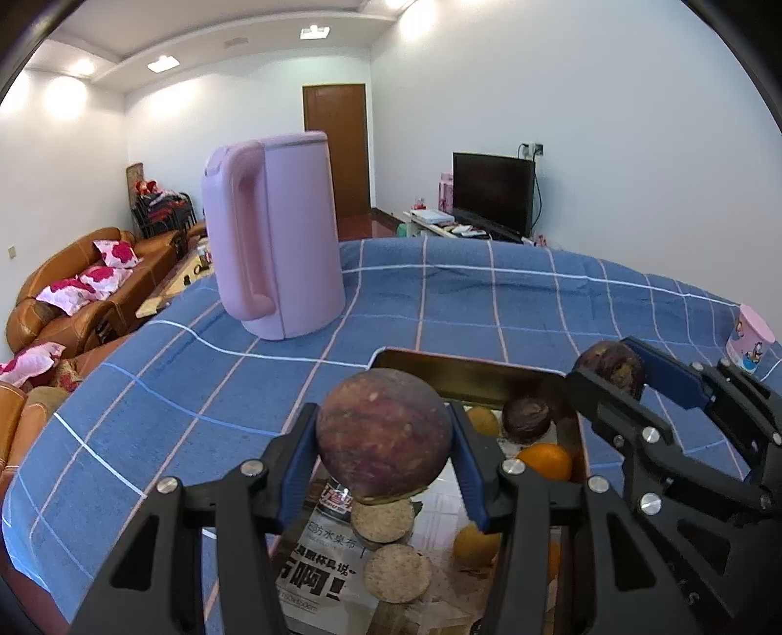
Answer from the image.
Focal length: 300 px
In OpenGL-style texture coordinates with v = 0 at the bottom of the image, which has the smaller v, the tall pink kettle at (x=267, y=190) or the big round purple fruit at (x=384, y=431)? the big round purple fruit
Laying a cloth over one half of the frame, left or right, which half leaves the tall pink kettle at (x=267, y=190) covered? left
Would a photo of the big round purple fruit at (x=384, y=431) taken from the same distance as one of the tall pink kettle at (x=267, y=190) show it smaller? yes
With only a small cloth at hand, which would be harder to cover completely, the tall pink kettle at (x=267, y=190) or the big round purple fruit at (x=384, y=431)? the tall pink kettle
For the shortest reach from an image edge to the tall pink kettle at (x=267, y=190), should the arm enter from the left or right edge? left
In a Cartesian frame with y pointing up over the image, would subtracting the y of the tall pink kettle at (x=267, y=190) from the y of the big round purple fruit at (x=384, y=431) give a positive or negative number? negative
